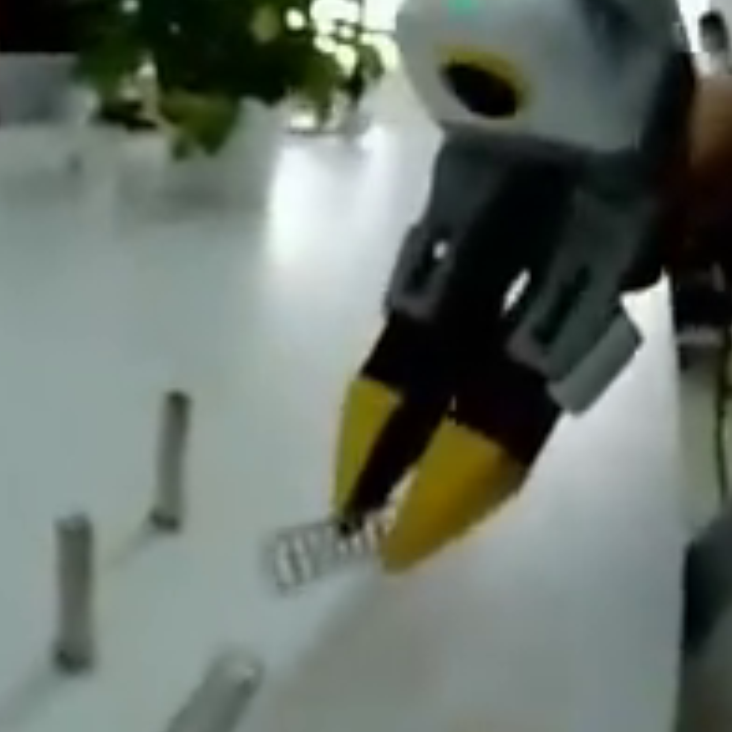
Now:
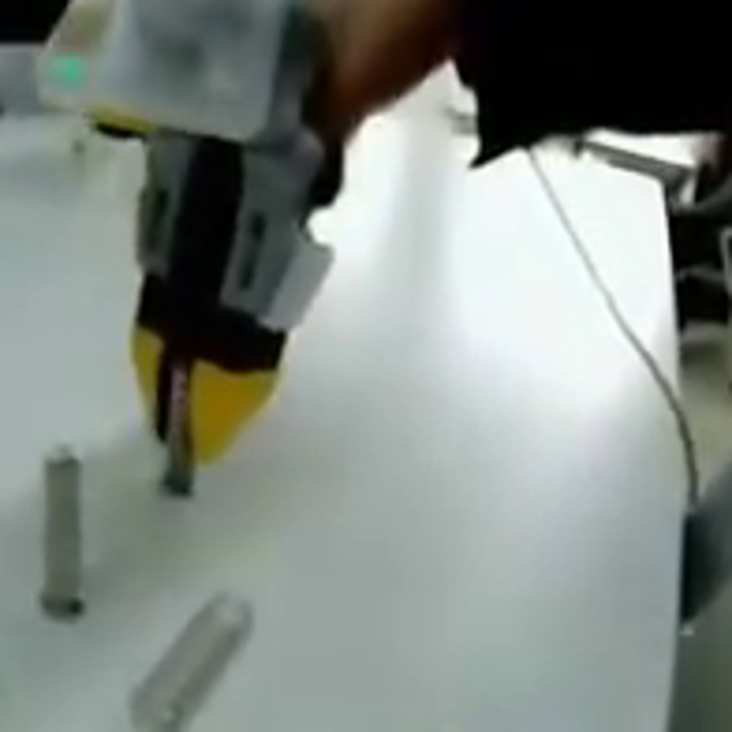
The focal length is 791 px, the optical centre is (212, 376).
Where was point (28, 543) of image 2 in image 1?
[39, 592]
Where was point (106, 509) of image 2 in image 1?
[117, 556]
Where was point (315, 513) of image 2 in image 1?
[323, 555]
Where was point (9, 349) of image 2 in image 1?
[12, 381]
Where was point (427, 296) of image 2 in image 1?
hidden
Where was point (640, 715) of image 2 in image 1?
out of view
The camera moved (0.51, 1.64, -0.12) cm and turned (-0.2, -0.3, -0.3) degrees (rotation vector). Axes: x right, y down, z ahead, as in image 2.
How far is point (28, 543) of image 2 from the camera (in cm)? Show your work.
In image 1: (39, 592)
Lens distortion: too large to triangulate
Estimated depth ≈ 28.5 cm
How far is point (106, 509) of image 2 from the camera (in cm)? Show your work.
In image 1: (117, 556)
Lens distortion: small
With the camera's turn undone = (117, 556) rotated by (0.2, 0.3, 0.3) degrees = (120, 552)
Shift in y = 552 - 509 = 43 px
Pixels from centre = 552 - 376 = 176 px
Depth = (focal length × move down - pixels from centre × move ahead) / shift = (791 × 1.64 - 176 × (-0.12)) / 43 = (1297.24 - (-21.12)) / 43 = 1318.36 / 43 = 30.7 cm
